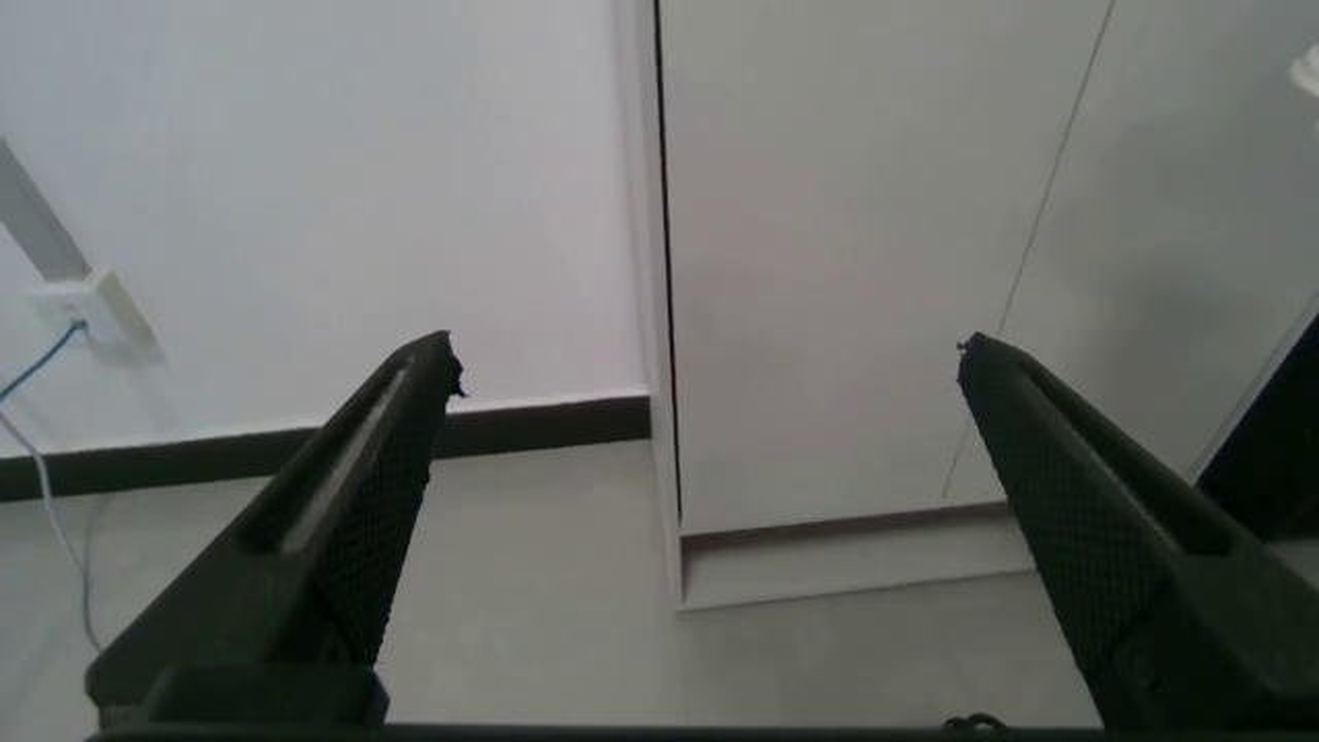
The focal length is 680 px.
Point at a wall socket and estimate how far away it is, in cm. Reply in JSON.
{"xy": [89, 299], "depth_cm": 60.1}
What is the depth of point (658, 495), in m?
0.735
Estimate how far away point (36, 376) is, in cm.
66.3
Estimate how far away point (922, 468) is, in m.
0.548
